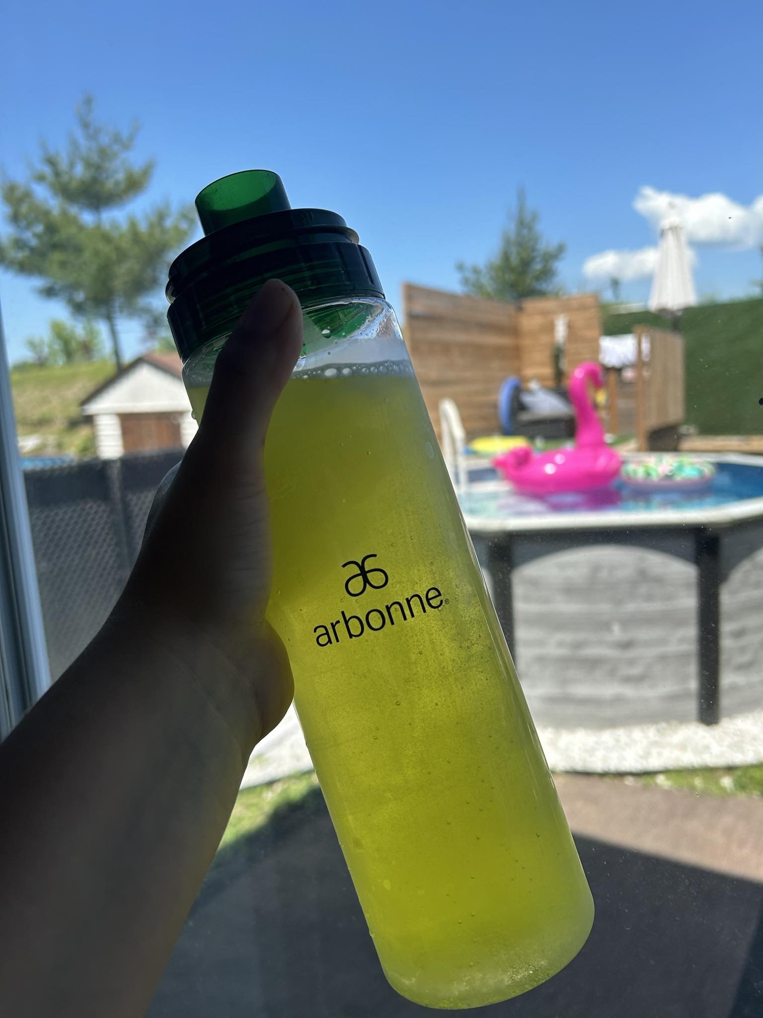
lens-to-green bottle cap distance (centimeters): 30.4
d(the water bottle at (387,622), the green bottle cap at (261,258)) (centimeters): 11.0
distance from the surface at (347,643) to the surface at (222,514) (centimeters): 5.2
